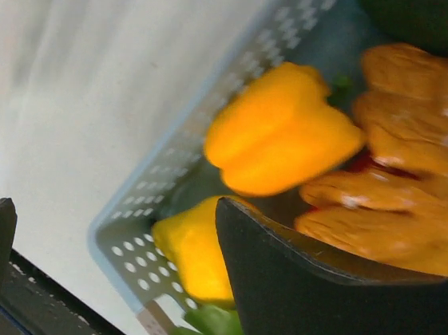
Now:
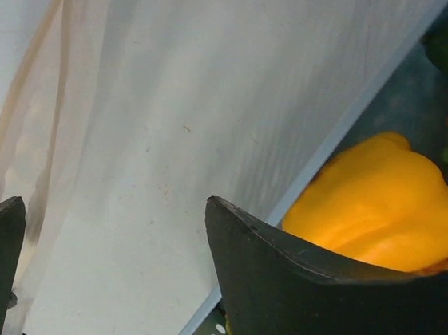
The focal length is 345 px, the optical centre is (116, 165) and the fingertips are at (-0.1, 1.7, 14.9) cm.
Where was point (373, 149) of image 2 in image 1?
[279, 73]
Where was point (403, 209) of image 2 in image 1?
[287, 120]
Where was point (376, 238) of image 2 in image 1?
[266, 147]
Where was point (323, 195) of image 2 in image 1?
[235, 113]
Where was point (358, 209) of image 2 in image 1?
[255, 121]
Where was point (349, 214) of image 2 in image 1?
[249, 127]
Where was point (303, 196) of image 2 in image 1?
[220, 115]
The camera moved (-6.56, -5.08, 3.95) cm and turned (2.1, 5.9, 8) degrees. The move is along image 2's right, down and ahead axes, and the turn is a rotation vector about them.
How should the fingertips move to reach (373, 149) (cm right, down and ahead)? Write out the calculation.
Match in image 1: (279, 73)
Lens distortion: small
With the camera's turn undone = (279, 73) rotated by (-2.1, -5.9, -8) degrees = (224, 71)
Disparity in x = 224 - 373 = -149 px
Pixels from centre = 224 - 116 = 108 px
Depth = (focal length * move right - pixels from centre * move ahead) / disparity = (345 * (-6.56) - 108 * 3.95) / (-149) = (-2263.2 - 426.6) / (-149) = -2689.8 / (-149) = 18.1 cm
Right of the camera ≈ 13.7 cm
Down from the camera ≈ -0.9 cm
From the fingertips = (right, down, depth) - fingertips = (13.7, -0.9, 18.1) - (-0.1, 1.7, 14.9) = (13.8, -2.6, 3.2) cm
Would closing now pinch that exact spot? no
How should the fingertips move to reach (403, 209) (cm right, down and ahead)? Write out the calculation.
Match in image 1: (287, 120)
Lens distortion: small
With the camera's turn undone = (287, 120) rotated by (-2.1, -5.9, -8) degrees = (238, 115)
Disparity in x = 238 - 403 = -165 px
Pixels from centre = 238 - 116 = 122 px
Depth = (focal length * move right - pixels from centre * move ahead) / disparity = (345 * (-6.56) - 122 * 3.95) / (-165) = (-2263.2 - 481.9) / (-165) = -2745.1 / (-165) = 16.6 cm
Right of the camera ≈ 14.0 cm
Down from the camera ≈ 2.1 cm
From the fingertips = (right, down, depth) - fingertips = (14.0, 2.1, 16.6) - (-0.1, 1.7, 14.9) = (14.1, 0.4, 1.7) cm
Would closing now pinch that exact spot? no
